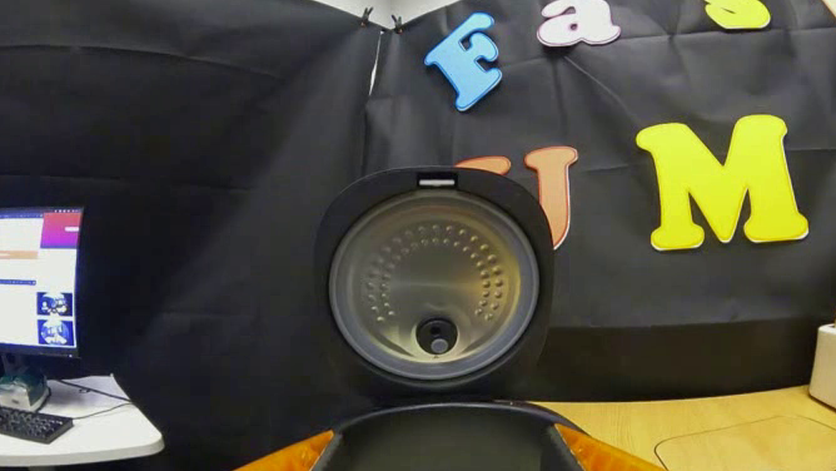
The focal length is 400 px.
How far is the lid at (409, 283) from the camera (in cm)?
34.4
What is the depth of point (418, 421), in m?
0.31
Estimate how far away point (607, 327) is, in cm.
72.1
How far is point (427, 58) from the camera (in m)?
1.04
